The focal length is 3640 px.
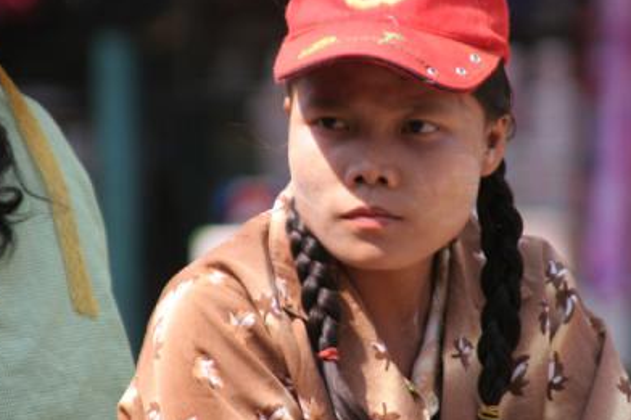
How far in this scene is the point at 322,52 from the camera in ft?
15.0

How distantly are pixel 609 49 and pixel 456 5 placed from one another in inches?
304

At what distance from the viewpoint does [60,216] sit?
18.9 ft

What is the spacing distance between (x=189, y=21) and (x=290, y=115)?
8993 millimetres

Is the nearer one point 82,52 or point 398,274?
point 398,274

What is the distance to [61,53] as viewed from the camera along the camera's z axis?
13.3 meters

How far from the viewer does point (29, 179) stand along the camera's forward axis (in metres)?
5.75

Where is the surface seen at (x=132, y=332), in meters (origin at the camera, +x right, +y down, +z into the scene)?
(-0.66, 0.44, 13.16)

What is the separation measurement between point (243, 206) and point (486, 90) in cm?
882

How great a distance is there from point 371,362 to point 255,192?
893cm

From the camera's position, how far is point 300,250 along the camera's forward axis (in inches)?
192

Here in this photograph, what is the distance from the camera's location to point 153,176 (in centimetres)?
1330

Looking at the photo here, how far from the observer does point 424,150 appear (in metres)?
4.71

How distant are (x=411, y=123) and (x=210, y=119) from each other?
30.4 ft

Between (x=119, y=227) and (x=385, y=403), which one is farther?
(x=119, y=227)

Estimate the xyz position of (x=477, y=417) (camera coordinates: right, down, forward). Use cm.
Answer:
(22, 28, 495)

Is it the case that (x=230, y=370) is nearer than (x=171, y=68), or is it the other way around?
(x=230, y=370)

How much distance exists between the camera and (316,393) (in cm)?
472

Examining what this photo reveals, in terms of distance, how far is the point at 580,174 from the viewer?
12899 millimetres

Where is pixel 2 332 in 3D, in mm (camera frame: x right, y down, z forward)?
(-458, 179, 5335)

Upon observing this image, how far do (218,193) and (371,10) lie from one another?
364 inches
